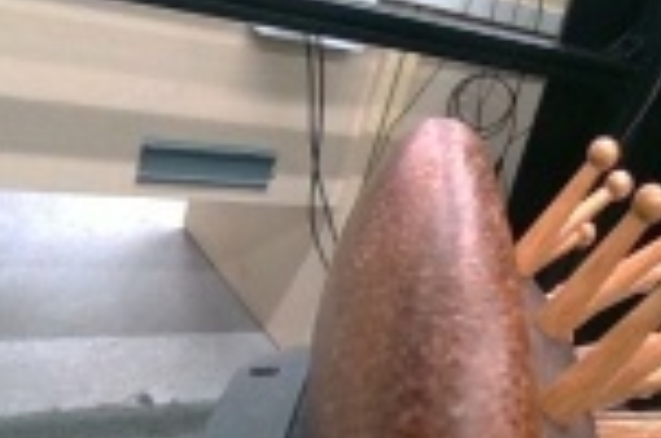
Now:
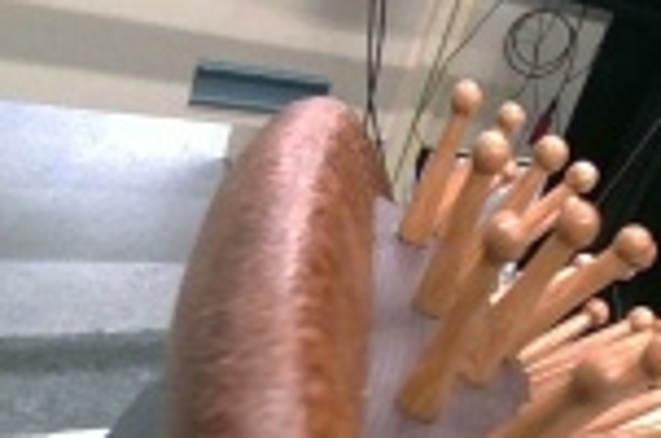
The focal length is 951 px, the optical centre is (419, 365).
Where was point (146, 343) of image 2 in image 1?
[104, 418]
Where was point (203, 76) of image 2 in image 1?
[149, 154]
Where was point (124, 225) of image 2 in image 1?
[81, 301]
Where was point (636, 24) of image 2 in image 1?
[570, 87]
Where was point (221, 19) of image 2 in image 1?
[163, 99]
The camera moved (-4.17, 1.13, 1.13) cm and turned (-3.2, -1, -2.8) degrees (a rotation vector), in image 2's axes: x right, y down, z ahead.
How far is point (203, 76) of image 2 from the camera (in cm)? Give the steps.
Same point in image 1: (149, 154)
Lens distortion: small
With the camera's turn undone = (149, 154) rotated by (3.2, 1, 2.8) degrees = (175, 86)
Parallax in x = 175 - 203 = -28 px
Pixels from centre = 175 - 419 = -244 px
Depth = (focal length · move right - pixels from centre · move ahead) / parallax = (951 · (-4.17) - (-244) · 1.13) / (-28) = (-3965.67 - (-275.72)) / (-28) = -3689.95 / (-28) = 131.8 cm
